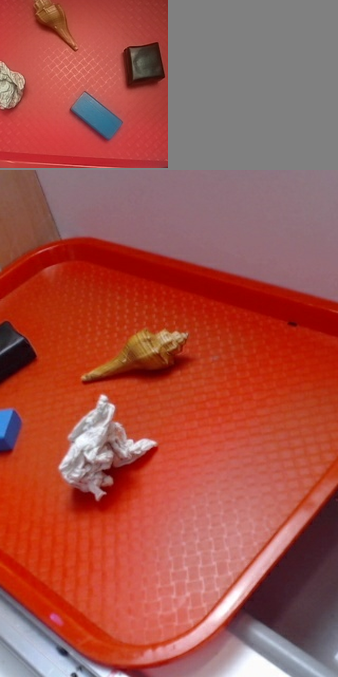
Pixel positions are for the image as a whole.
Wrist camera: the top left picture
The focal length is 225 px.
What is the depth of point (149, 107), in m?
0.288
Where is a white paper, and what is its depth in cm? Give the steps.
Position in the image: (6, 84)
Edge pixels: (4, 109), (7, 66)
Span in pixels = sqrt((7 - 4)^2 + (109 - 66)^2) = 43 px
Actual span: about 5.0 cm
Distance = focal length * actual span / span in pixels = 225 * 5.0 / 43 = 26.2 cm
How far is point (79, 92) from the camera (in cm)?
29.2
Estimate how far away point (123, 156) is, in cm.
28.4
